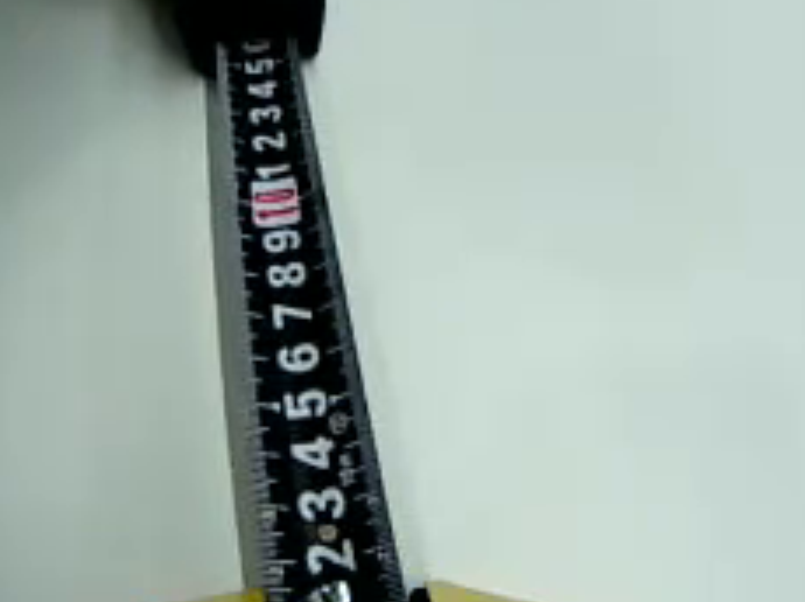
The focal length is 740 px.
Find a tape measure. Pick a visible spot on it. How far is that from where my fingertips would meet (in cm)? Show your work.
Where the fingertips would meet: pixel (346, 584), depth ≈ 12.5 cm
Tape measure: pixel (323, 554), depth ≈ 11.9 cm
Forward = object depth - fingertip depth = 11.9 - 12.5 = -0.6 cm
Right of the fingertips ≈ -0.4 cm
Down from the fingertips ≈ -0.9 cm
Total distance = sqrt(forward^2 + right^2 + down^2) = sqrt((-0.6)^2 + (-0.4)^2 + (-0.9)^2) = 1.2 cm
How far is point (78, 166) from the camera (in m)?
0.198
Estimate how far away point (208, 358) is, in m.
0.161
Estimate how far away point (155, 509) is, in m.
0.141
